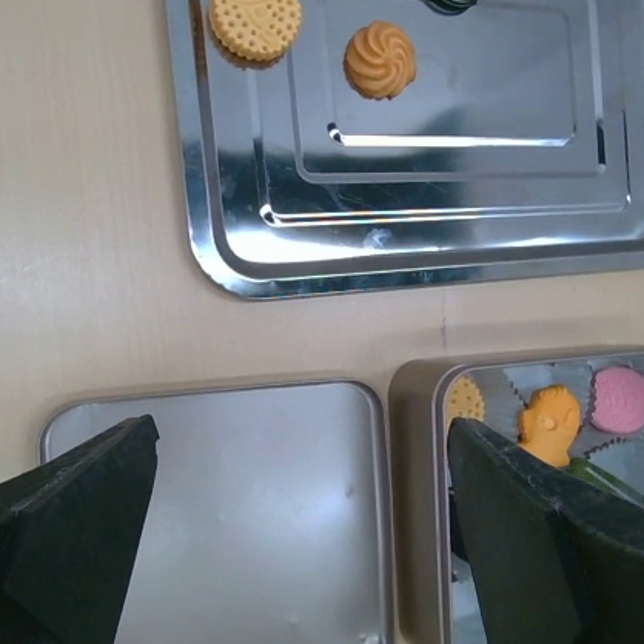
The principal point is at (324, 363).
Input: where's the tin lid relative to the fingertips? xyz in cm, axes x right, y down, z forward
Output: (-3.0, 7.3, 18.7)
